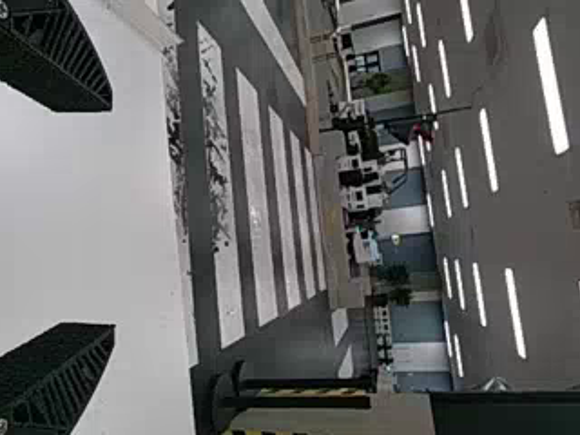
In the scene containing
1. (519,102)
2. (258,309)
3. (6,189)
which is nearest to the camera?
(6,189)

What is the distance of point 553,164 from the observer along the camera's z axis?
4014 millimetres

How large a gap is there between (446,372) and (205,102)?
14149 millimetres

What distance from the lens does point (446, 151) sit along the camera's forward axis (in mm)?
9645

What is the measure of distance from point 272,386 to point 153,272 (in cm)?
233.2

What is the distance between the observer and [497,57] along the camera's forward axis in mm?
5277

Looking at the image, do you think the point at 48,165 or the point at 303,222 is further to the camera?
the point at 303,222

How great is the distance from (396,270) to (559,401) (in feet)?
45.613

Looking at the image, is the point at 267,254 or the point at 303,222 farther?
the point at 303,222

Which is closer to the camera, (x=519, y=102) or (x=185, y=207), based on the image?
(x=185, y=207)

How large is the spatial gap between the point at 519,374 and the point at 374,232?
14.624ft

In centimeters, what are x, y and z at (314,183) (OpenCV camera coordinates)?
(38.4, -55.3, 652.4)

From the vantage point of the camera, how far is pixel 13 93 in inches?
15.55

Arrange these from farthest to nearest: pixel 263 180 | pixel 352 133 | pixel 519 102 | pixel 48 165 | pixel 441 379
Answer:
pixel 441 379
pixel 352 133
pixel 519 102
pixel 263 180
pixel 48 165

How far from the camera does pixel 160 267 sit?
2.010 feet

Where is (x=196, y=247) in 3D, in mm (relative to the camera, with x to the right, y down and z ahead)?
(-561, 178, 2320)

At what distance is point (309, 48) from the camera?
23.064ft

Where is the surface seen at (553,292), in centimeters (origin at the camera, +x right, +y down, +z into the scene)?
(282.0, 80.8, 443.4)

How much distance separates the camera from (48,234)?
0.411 m

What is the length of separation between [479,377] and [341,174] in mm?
5483

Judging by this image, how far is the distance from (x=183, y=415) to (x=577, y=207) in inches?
158.47

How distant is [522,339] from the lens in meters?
5.694

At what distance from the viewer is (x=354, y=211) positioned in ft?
31.563
